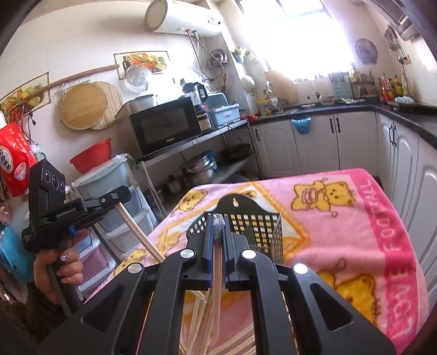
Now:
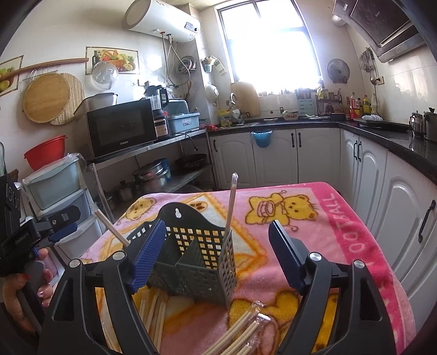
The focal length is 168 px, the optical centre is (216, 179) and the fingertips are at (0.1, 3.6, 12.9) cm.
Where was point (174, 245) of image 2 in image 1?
[231, 231]
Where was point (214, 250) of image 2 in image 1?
[266, 233]
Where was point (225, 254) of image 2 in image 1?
[276, 236]
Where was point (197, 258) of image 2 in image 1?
[251, 241]
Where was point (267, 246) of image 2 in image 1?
[310, 229]
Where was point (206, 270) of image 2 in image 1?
[261, 249]
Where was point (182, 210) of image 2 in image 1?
[238, 199]
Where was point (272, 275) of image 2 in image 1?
[314, 255]
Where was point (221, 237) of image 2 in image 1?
[273, 221]
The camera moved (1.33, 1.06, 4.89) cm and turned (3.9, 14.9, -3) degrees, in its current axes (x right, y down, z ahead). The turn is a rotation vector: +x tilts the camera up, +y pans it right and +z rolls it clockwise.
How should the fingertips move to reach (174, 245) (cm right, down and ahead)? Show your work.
Match in image 1: (231, 231)
Lens distortion: too large to triangulate
Depth by eye ≈ 27.8 cm
Right of the camera ≈ -7.5 cm
Down from the camera ≈ 11.8 cm
From the fingertips = (right, down, depth) - fingertips = (-7.5, 11.8, 27.8) - (0.1, 3.6, 12.9) = (-7.6, 8.2, 14.9) cm
Would the fingertips close on that exact spot? no
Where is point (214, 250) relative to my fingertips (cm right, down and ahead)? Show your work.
Match in image 1: (266, 233)
Lens distortion: small
Without the rotation = (266, 233) rotated by (-3.9, -14.9, 3) degrees = (218, 245)
Disparity in y = 245 - 250 = -5 px, too small to triangulate
Depth by eye ≈ 26.1 cm
Right of the camera ≈ -0.4 cm
Down from the camera ≈ 11.7 cm
From the fingertips = (right, down, depth) - fingertips = (-0.4, 11.7, 26.1) - (0.1, 3.6, 12.9) = (-0.5, 8.1, 13.2) cm
Would the fingertips close on that exact spot? no
